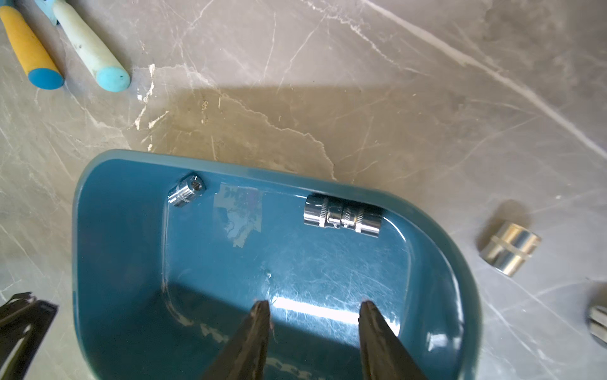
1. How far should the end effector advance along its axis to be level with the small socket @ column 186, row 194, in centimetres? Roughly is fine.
9
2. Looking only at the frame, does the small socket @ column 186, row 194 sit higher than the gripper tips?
yes
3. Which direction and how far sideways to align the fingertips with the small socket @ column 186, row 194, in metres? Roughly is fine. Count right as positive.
-0.10
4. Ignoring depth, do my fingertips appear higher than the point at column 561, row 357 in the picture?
yes
